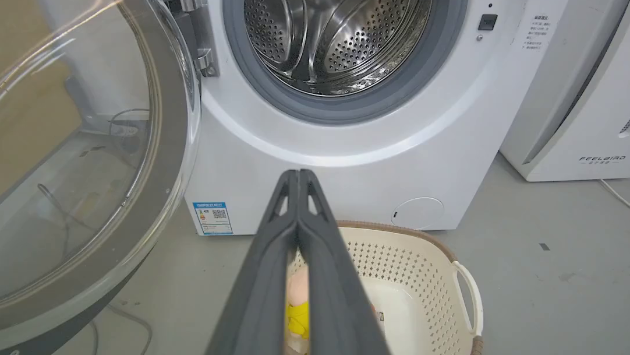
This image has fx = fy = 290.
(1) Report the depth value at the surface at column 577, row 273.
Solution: 63.8 cm.
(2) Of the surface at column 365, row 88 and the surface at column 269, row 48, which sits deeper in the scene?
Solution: The surface at column 269, row 48.
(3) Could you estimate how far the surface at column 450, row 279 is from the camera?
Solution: 47.9 cm.
